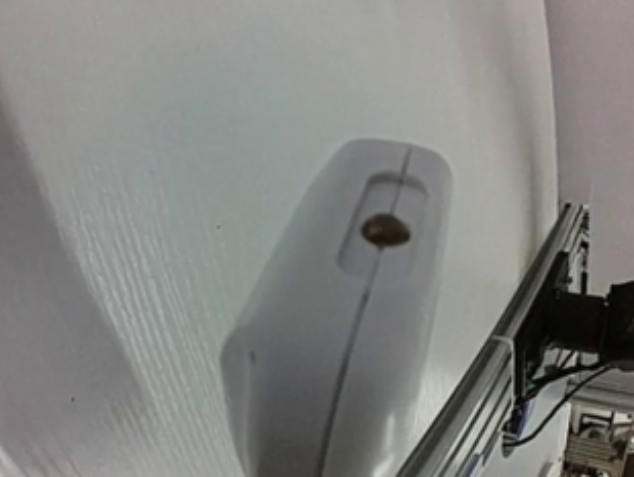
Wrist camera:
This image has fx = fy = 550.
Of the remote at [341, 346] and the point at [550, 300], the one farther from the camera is the point at [550, 300].
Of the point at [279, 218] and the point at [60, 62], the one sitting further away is the point at [279, 218].
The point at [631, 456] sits 252 centimetres from the camera.
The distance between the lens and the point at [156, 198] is 17 centimetres.
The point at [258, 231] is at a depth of 21 centimetres.
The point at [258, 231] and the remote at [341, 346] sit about 16 centimetres from each other.
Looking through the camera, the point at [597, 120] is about 60 centimetres away.
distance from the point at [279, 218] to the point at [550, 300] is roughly 43 centimetres
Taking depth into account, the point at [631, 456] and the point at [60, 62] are 322 centimetres apart.
